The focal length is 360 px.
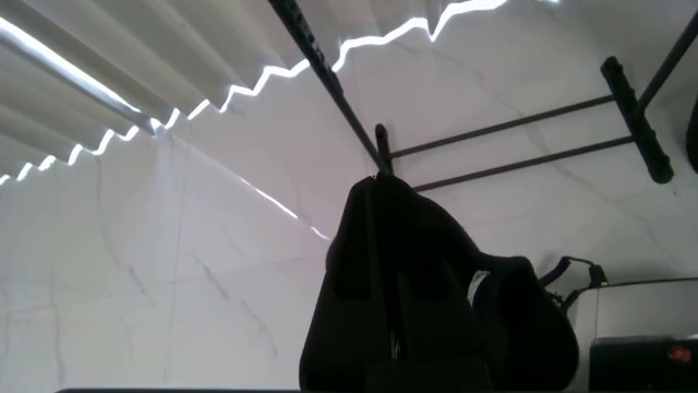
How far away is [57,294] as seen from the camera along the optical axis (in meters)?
1.53

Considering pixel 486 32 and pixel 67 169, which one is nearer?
pixel 486 32

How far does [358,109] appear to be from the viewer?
4.305 feet

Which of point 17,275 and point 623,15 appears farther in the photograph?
point 17,275

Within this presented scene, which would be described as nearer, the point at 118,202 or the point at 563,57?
the point at 563,57

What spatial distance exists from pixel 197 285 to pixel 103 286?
489mm

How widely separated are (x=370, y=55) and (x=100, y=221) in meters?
1.38

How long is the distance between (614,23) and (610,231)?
675 millimetres

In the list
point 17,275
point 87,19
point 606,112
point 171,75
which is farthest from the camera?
point 17,275

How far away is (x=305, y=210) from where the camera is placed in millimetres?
1247

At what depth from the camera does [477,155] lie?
1.10 metres

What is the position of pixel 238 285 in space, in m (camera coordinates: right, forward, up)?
(-0.373, 1.241, -0.300)

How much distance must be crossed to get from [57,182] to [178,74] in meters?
0.94

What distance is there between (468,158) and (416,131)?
0.20 m

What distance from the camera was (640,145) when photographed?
3.086 ft

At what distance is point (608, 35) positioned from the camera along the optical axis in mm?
1080

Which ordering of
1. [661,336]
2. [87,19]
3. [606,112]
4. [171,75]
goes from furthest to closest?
1. [171,75]
2. [87,19]
3. [606,112]
4. [661,336]

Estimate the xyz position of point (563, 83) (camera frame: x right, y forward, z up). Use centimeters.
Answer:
(67.5, 108.2, 36.0)

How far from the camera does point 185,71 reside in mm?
1402

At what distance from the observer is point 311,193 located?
1.26 metres

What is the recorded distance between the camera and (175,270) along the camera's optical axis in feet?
4.45

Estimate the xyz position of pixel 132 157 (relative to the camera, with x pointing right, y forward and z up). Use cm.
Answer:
(-99.1, 164.2, 19.7)

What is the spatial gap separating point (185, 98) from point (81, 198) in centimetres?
71.6
